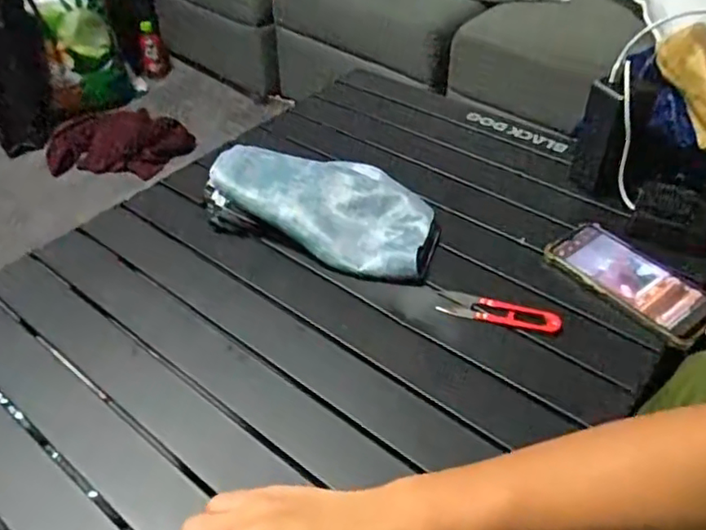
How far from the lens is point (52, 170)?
155.2 cm

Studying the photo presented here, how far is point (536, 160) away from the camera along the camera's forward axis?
78.6 cm

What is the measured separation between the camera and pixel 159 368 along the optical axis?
22.19 inches

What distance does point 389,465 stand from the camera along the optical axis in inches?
19.18

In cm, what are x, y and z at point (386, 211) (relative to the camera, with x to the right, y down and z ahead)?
(3.6, -5.9, 67.1)

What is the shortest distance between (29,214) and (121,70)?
1.884ft

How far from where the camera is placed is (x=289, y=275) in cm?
65.1

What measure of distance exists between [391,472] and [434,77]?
0.99 meters

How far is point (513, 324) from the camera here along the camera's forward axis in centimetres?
59.2

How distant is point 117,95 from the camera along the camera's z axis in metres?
1.74

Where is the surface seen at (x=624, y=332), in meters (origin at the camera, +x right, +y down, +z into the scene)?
(0.261, 0.065, 0.585)

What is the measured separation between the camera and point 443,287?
2.057 feet

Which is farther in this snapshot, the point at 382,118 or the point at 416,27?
the point at 416,27

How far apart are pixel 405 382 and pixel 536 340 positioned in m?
0.14

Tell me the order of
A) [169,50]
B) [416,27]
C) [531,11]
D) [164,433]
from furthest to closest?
[169,50]
[416,27]
[531,11]
[164,433]

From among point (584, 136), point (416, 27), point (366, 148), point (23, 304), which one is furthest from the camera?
point (416, 27)

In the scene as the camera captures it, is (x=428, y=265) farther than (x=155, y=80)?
No

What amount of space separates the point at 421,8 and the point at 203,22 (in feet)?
2.19

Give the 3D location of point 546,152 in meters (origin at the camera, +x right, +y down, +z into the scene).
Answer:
(0.258, -0.151, 0.812)

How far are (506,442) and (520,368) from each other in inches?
3.31

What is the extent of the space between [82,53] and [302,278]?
1347mm

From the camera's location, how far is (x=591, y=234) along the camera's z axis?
0.66 m
